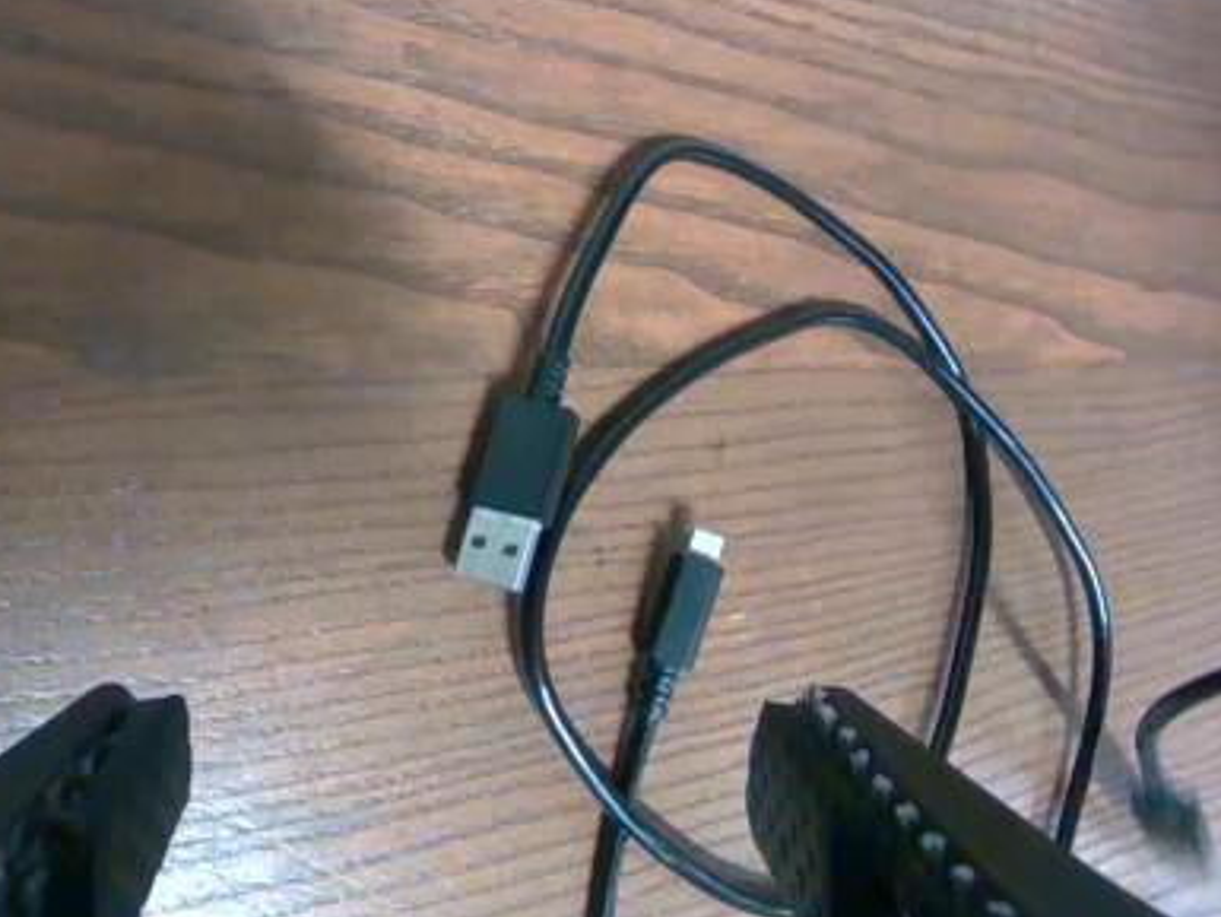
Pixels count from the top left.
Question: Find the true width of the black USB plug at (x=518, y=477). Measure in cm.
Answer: 1.5 centimeters

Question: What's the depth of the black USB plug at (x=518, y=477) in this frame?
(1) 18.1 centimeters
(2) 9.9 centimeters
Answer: (1) 18.1 centimeters

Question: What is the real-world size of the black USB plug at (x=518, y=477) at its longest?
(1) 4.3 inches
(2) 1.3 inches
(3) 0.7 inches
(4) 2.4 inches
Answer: (2) 1.3 inches

